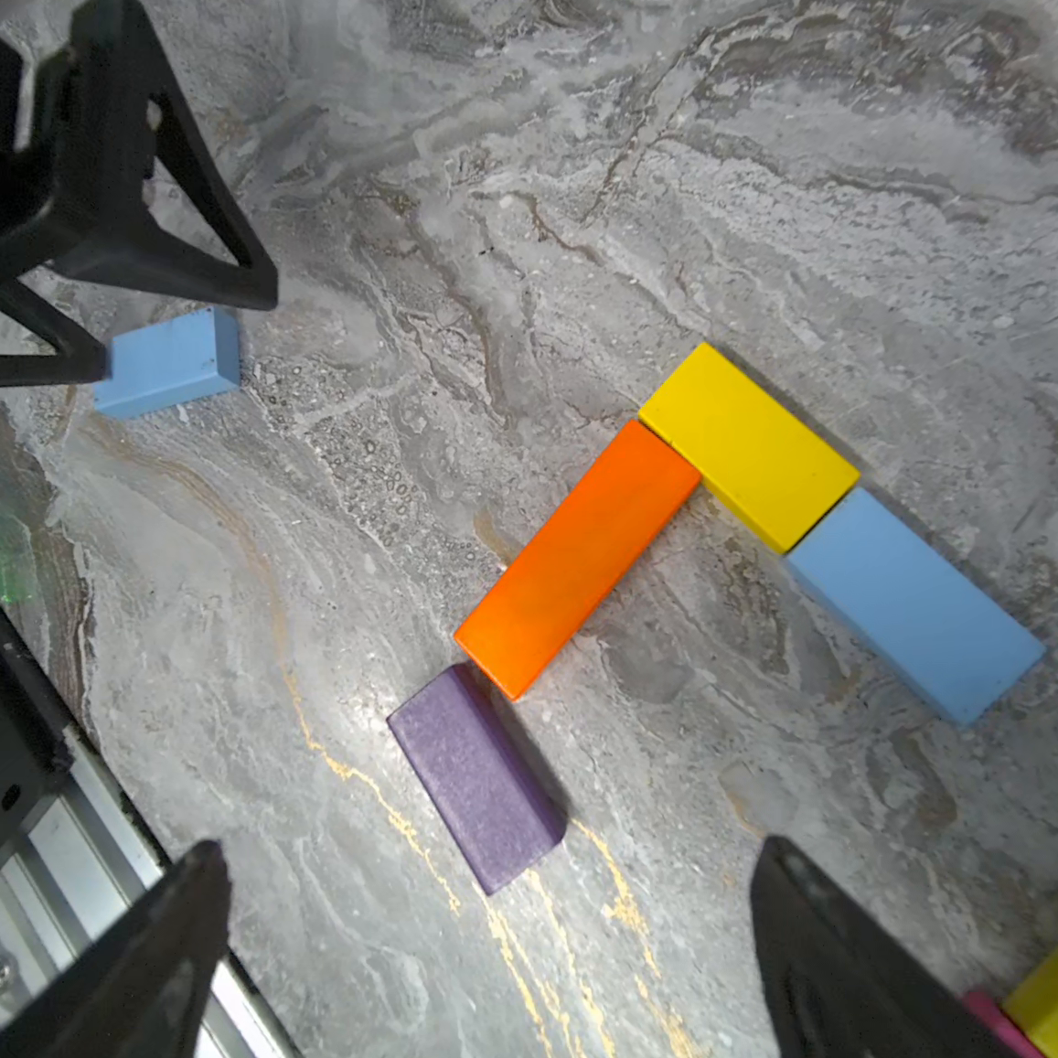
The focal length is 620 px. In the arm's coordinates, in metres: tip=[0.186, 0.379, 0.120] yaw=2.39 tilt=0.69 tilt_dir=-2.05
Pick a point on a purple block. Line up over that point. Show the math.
Purple block: pixel (507, 826)
Where the gripper would land: (572, 762)
Gap right in the image ≈ -0.019 m
Gap up in the image ≈ -0.016 m
Image right, in the arm's axes = (cos(yaw), sin(yaw)) = (cos(2.39), sin(2.39)) = (-0.731, 0.683)
Image up, in the arm's axes = (-sin(yaw), cos(yaw)) = (-0.683, -0.731)
Move = gap right × image right + gap up × image up = -0.019 × (-0.731, 0.683) + (-0.016) × (-0.683, -0.731) = (0.025, -0.001) m
New position = tip + move = (0.186, 0.379) + (0.025, -0.001) = (0.211, 0.378) m
Length of the move = √(0.025² + (-0.001)²) = 0.025 m
Lined up already (within 0.02 m)? 0.025 ≥ 0.02, so no
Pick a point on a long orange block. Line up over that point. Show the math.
Long orange block: pixel (642, 479)
Where the gripper would land: (572, 762)
Gap right in the image ≈ 0.025 m
Gap up in the image ≈ 0.083 m
Image right, in the arm's axes = (cos(yaw), sin(yaw)) = (cos(2.39), sin(2.39)) = (-0.731, 0.683)
Image up, in the arm's axes = (-sin(yaw), cos(yaw)) = (-0.683, -0.731)
Move = gap right × image right + gap up × image up = 0.025 × (-0.731, 0.683) + 0.083 × (-0.683, -0.731) = (-0.075, -0.044) m
New position = tip + move = (0.186, 0.379) + (-0.075, -0.044) = (0.111, 0.335) m
Length of the move = √((-0.075)² + (-0.044)²) = 0.087 m
Lined up already (within 0.02 m)? 0.087 ≥ 0.02, so no
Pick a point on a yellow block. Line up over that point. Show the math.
Yellow block: pixel (770, 467)
Where the gripper would land: (572, 762)
Gap right in the image ≈ 0.063 m
Gap up in the image ≈ 0.085 m
Image right, in the arm's axes = (cos(yaw), sin(yaw)) = (cos(2.39), sin(2.39)) = (-0.731, 0.683)
Image up, in the arm's axes = (-sin(yaw), cos(yaw)) = (-0.683, -0.731)
Move = gap right × image right + gap up × image up = 0.063 × (-0.731, 0.683) + 0.085 × (-0.683, -0.731) = (-0.104, -0.019) m
New position = tip + move = (0.186, 0.379) + (-0.104, -0.019) = (0.082, 0.360) m
Length of the move = √((-0.104)² + (-0.019)²) = 0.106 m
Lined up already (within 0.02 m)? 0.106 ≥ 0.02, so no
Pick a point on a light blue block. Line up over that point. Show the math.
Light blue block: pixel (867, 567)
Where the gripper would land: (572, 762)
Gap right in the image ≈ 0.086 m
Gap up in the image ≈ 0.056 m
Image right, in the arm's axes = (cos(yaw), sin(yaw)) = (cos(2.39), sin(2.39)) = (-0.731, 0.683)
Image up, in the arm's axes = (-sin(yaw), cos(yaw)) = (-0.683, -0.731)
Move = gap right × image right + gap up × image up = 0.086 × (-0.731, 0.683) + 0.056 × (-0.683, -0.731) = (-0.101, 0.018) m
New position = tip + move = (0.186, 0.379) + (-0.101, 0.018) = (0.085, 0.397) m
Length of the move = √((-0.101)² + 0.018²) = 0.103 m
Lined up already (within 0.02 m)? 0.103 ≥ 0.02, so no
